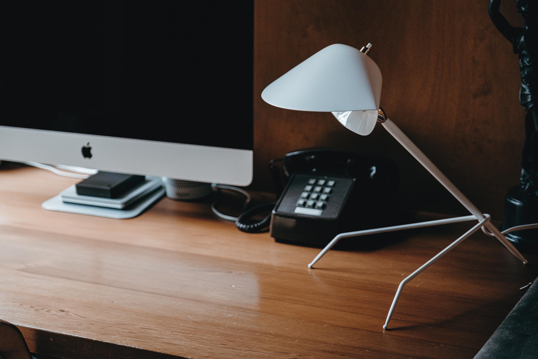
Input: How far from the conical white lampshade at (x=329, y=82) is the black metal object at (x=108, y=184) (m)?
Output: approx 0.6 metres
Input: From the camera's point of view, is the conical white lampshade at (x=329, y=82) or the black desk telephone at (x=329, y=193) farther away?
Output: The black desk telephone lies farther out.
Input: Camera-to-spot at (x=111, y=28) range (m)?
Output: Maybe 1.3 metres.
